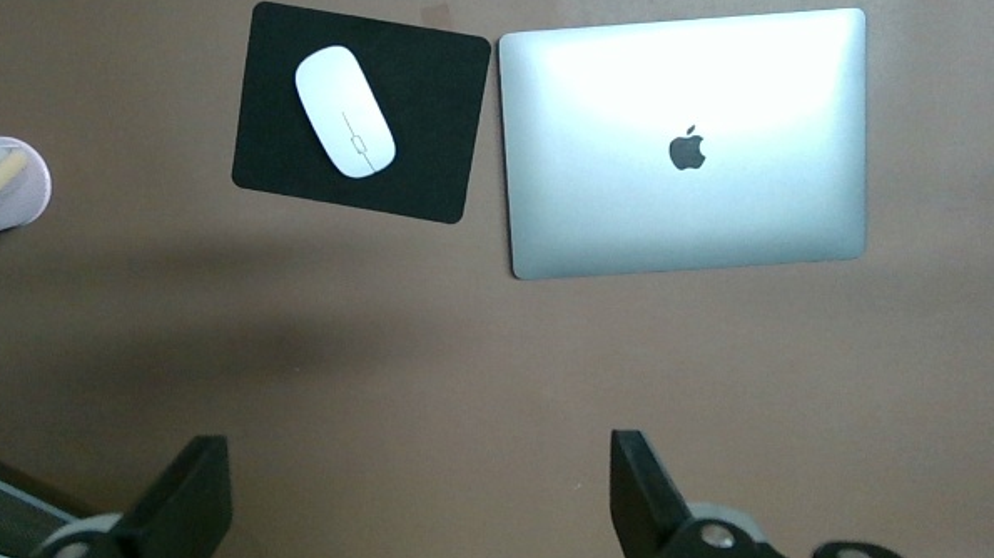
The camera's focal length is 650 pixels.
Compared with the jaws, the laptop located at (x=680, y=144) is off to the right.
Along the gripper's pointing direction, the laptop located at (x=680, y=144) lies ahead of the fingertips by fifteen inches.
In the gripper's own frame, the laptop located at (x=680, y=144)'s up/down displacement from the approach line is three inches up.
